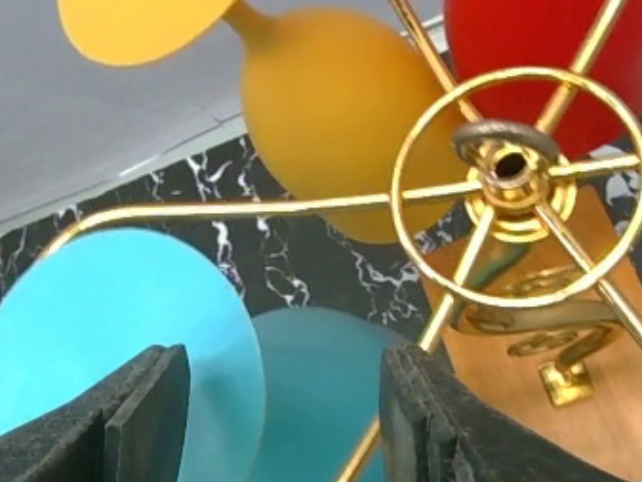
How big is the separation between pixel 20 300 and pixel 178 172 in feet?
1.436

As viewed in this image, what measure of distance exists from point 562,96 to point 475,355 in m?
0.303

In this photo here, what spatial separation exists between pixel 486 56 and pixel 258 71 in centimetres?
7.9

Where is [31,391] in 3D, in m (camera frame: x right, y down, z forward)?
(-0.064, 0.034, 0.164)

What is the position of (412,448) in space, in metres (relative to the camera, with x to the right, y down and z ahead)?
(0.013, 0.031, 0.109)

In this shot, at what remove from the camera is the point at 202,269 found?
0.514 feet

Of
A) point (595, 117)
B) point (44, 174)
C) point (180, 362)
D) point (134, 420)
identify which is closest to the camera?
point (134, 420)

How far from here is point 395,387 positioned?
4.91 inches

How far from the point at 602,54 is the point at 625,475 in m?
0.267

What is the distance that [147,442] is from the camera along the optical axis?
0.114 meters

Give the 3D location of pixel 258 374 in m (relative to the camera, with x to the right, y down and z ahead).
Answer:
(-0.012, 0.026, 0.147)

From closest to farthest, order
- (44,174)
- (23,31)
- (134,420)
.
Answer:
(134,420) < (23,31) < (44,174)

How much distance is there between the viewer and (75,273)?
0.168 meters

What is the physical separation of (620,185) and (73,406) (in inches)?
17.25

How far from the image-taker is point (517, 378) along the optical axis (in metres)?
0.442

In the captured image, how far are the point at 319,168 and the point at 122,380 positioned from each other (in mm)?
175

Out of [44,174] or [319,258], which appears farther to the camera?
[44,174]

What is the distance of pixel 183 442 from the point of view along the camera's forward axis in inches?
5.91

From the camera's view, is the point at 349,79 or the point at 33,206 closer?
the point at 349,79

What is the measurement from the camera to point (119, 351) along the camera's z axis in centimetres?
16.0

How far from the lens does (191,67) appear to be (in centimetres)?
56.1

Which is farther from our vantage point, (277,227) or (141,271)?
(277,227)

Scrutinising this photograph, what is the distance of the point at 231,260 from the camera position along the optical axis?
0.561 metres
